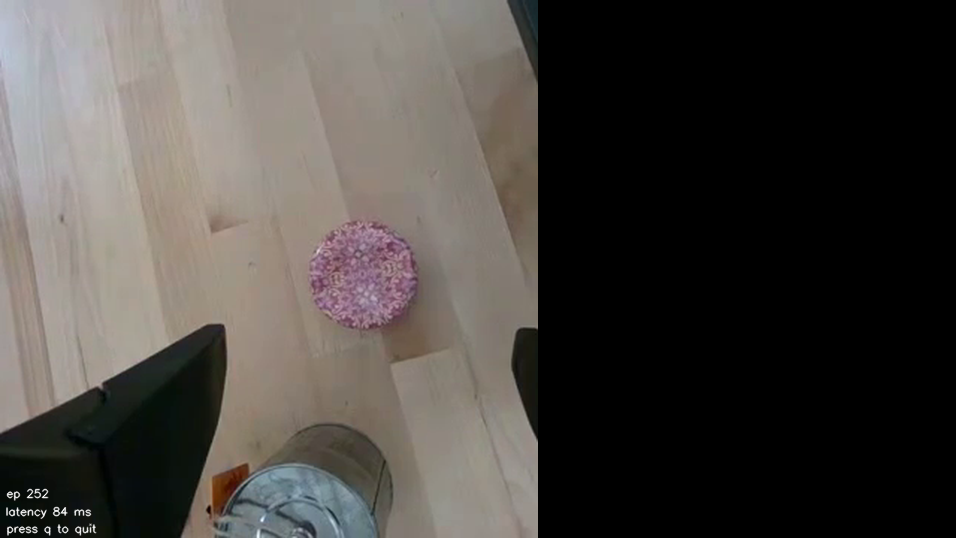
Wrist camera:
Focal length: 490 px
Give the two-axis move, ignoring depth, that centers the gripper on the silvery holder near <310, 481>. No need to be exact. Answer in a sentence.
Shift it 1 inch to the left and 4 inches down.
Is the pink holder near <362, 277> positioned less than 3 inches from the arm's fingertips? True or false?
false
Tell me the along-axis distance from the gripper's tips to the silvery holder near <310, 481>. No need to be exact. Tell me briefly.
The silvery holder near <310, 481>: 3 inches.
